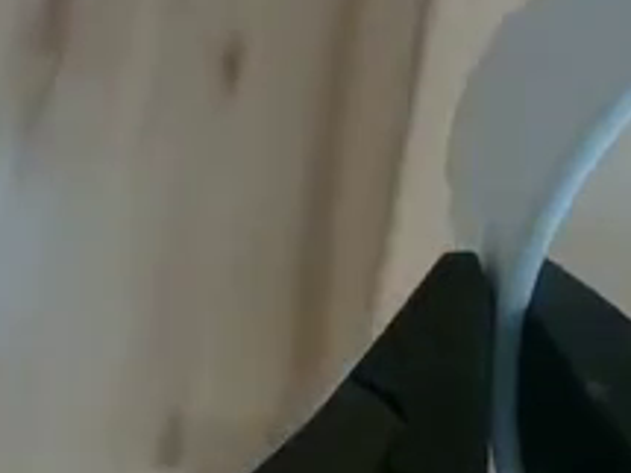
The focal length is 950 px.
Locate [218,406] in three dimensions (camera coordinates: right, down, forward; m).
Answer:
(-0.035, 0.063, 0.375)

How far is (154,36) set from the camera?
36.7 cm

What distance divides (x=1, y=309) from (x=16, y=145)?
5.9 cm

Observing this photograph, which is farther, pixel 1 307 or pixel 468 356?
pixel 1 307

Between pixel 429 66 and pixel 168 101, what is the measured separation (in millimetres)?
157

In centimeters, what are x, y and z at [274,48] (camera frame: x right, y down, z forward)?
(-1.5, -7.4, 37.4)

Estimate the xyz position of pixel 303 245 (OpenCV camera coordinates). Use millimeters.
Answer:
(-4, 3, 378)

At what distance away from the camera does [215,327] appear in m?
0.374

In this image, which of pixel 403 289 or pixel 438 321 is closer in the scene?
pixel 438 321

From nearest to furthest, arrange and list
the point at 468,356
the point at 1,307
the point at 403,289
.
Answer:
1. the point at 468,356
2. the point at 403,289
3. the point at 1,307

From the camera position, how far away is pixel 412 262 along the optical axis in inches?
9.37

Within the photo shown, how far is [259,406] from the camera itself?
0.377 m

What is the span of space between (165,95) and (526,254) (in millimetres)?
294

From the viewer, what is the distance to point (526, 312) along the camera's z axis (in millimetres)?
91

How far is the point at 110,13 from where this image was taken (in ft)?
1.194

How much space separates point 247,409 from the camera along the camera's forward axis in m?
0.377

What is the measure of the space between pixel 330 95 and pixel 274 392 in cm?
11.6

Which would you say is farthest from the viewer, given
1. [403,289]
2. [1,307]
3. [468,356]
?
[1,307]

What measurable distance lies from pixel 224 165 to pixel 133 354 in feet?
0.252

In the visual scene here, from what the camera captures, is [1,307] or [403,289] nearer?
[403,289]

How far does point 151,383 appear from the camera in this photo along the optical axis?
370mm

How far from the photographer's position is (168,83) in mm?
368
